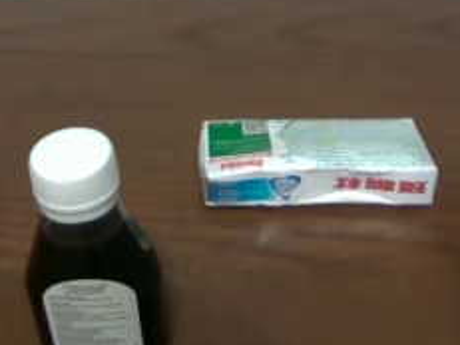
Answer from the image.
If the bottle at pixel (92, 276) were dragged vertically to the bottom of the photo, would the bottom-right quarter contain it?
no
Which direction of camera yaw, right or left, would take the bottle at pixel (92, 276) farther from the middle of the image?
right
